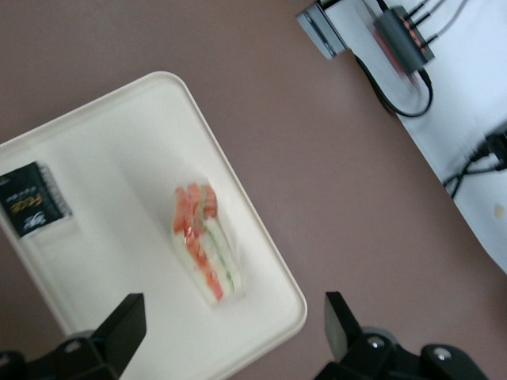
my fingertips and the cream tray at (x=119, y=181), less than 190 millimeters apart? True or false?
false
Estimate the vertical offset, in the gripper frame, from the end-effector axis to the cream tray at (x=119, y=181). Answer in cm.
up: 4 centimeters
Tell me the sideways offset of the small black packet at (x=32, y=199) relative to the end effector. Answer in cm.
left: 25 centimeters
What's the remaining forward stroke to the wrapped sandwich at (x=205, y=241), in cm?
20 centimeters
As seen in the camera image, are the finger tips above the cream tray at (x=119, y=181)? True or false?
false
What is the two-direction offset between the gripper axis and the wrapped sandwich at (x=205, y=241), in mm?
left: 52 millimeters; down: 32 millimeters
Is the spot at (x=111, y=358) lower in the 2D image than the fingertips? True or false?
true
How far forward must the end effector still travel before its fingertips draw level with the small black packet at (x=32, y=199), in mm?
191 millimeters
